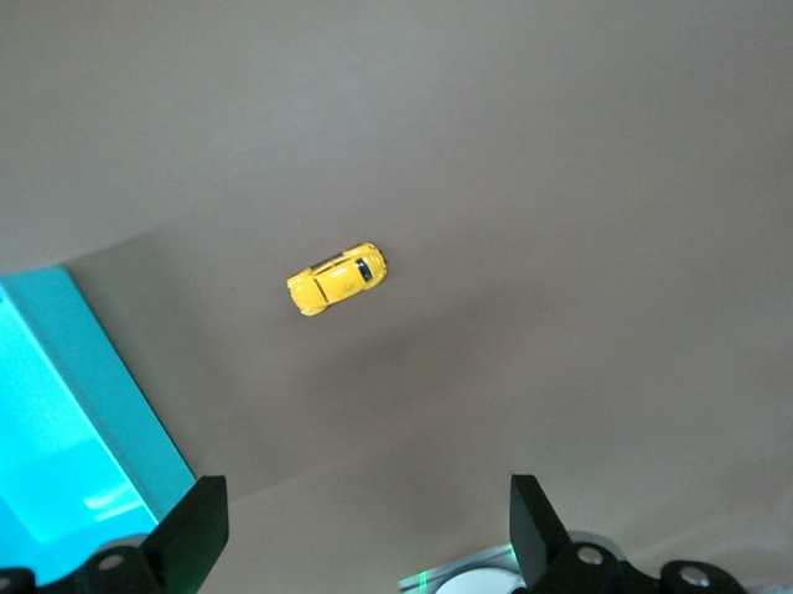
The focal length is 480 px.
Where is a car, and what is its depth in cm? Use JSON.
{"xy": [337, 279], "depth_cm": 49.3}
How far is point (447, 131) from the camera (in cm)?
48.5
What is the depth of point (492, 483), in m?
0.605
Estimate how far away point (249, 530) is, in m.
0.609
